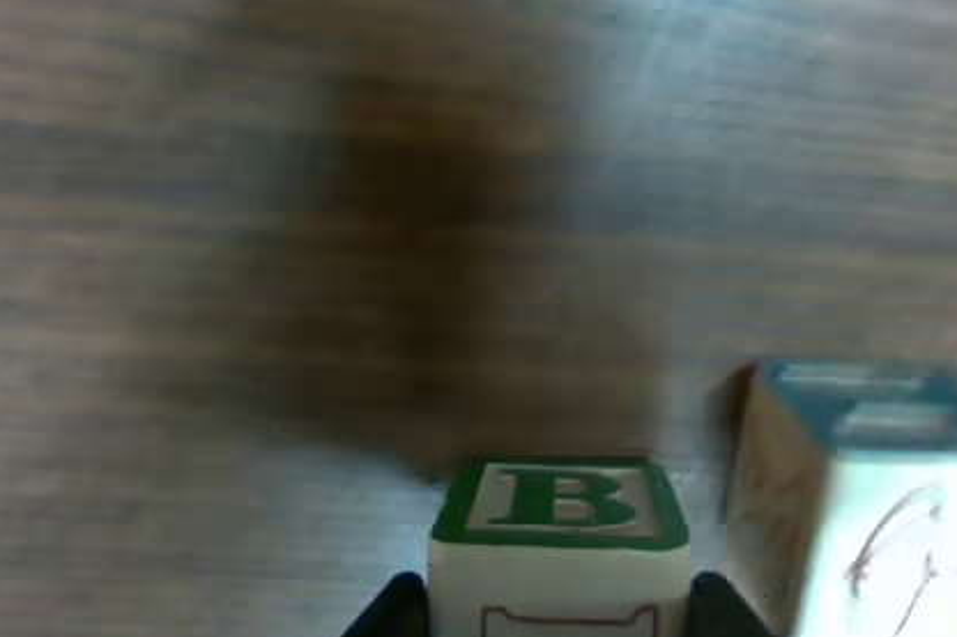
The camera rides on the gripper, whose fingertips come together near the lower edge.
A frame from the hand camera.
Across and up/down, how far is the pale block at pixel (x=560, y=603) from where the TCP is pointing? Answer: right: 2 mm, then up: 11 mm
